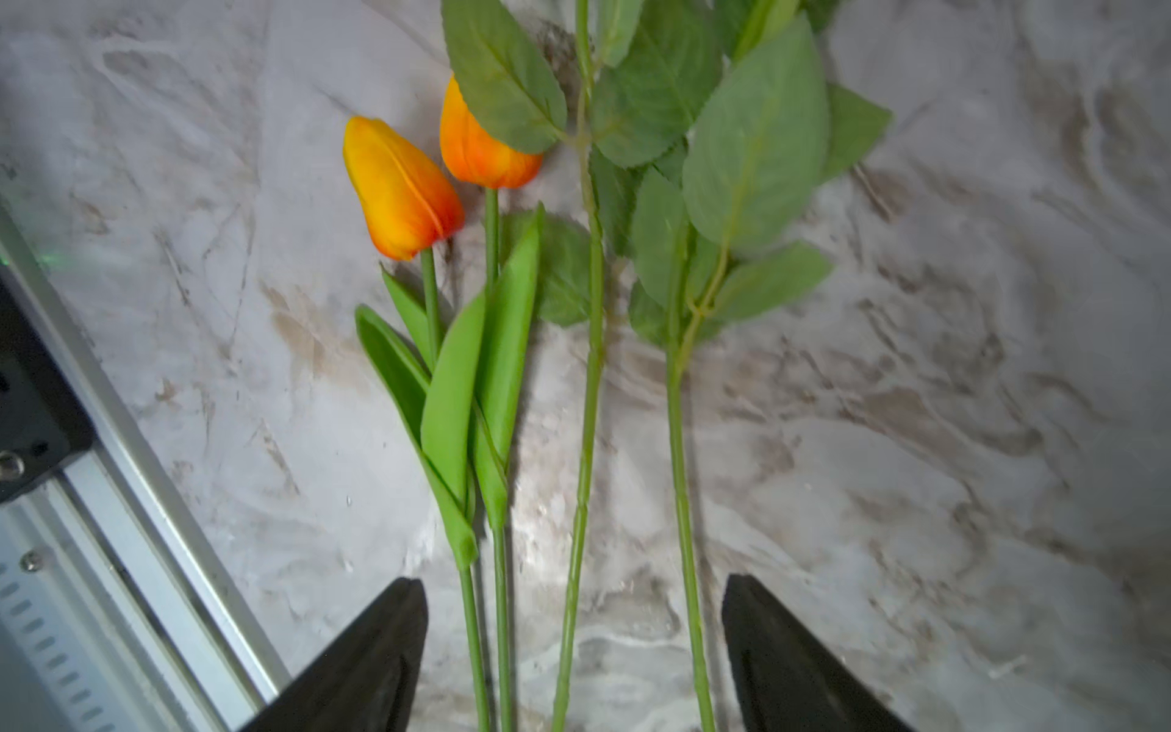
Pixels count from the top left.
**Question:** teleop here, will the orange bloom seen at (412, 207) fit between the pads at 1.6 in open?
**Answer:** Yes.

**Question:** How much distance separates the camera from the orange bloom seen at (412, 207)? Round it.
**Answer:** 0.14 m.

